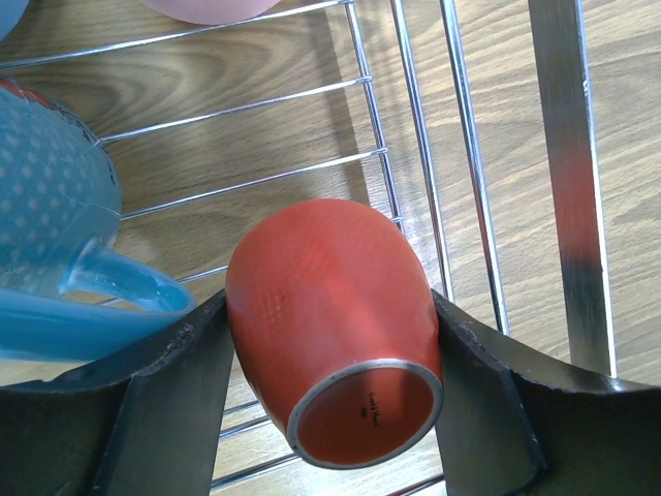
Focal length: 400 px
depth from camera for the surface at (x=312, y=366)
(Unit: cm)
9.8
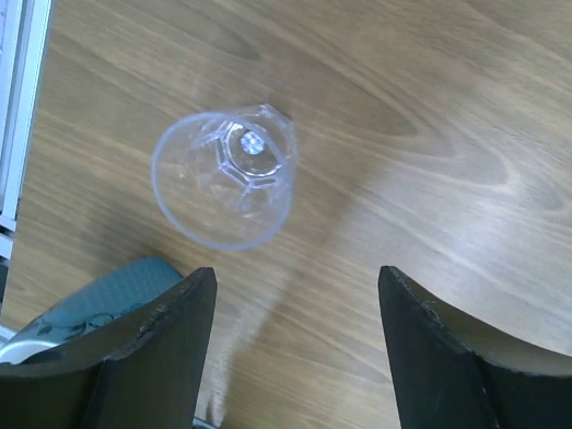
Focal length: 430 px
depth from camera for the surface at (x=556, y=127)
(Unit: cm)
21.7
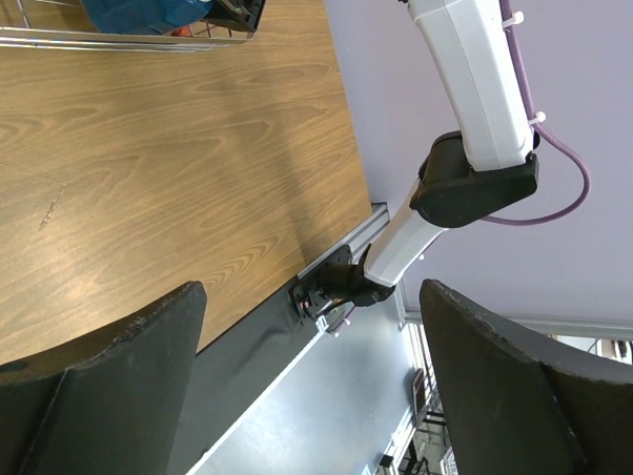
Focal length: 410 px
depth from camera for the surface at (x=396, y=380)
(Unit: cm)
100.1
